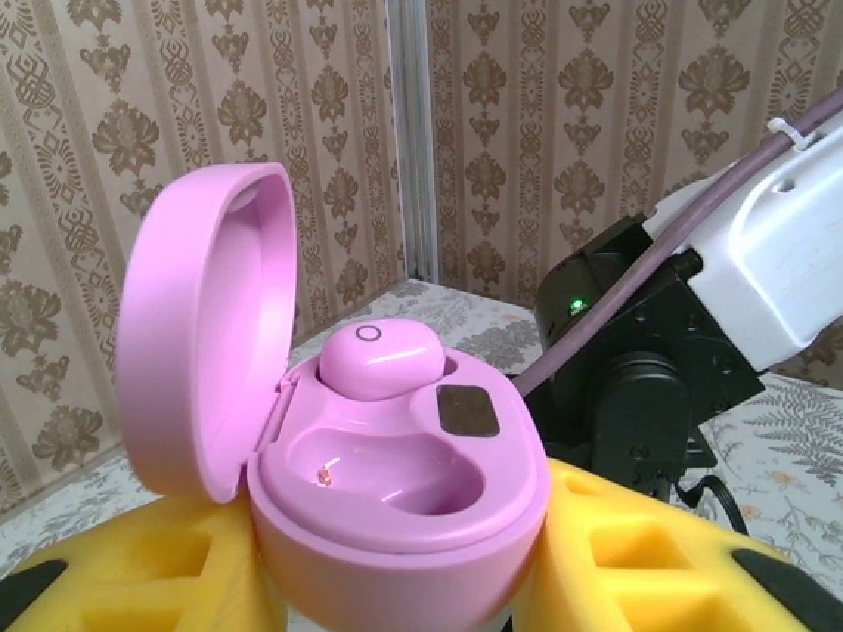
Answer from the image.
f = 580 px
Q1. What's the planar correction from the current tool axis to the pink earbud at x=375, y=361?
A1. Aligning the claw with the pink earbud at x=375, y=361 in the gripper's frame takes 0.3 cm to the left and 2.2 cm up.

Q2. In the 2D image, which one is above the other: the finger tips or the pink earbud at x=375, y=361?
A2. The pink earbud at x=375, y=361 appears above the finger tips in the 2D image.

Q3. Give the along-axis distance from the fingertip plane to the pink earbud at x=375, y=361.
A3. 0.5 cm.

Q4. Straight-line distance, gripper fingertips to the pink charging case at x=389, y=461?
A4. About 1.8 cm from the pink charging case at x=389, y=461.

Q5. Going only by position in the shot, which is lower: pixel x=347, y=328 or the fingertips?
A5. The fingertips are lower in the shot.

